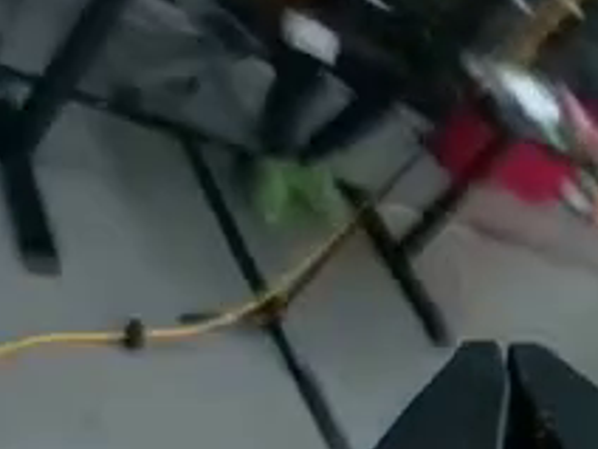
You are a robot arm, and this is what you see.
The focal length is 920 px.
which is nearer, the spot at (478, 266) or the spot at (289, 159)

the spot at (289, 159)

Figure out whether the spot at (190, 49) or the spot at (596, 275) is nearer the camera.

the spot at (190, 49)

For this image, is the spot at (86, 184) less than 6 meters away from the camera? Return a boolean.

true

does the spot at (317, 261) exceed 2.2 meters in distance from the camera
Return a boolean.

true

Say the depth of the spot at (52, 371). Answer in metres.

1.89 meters

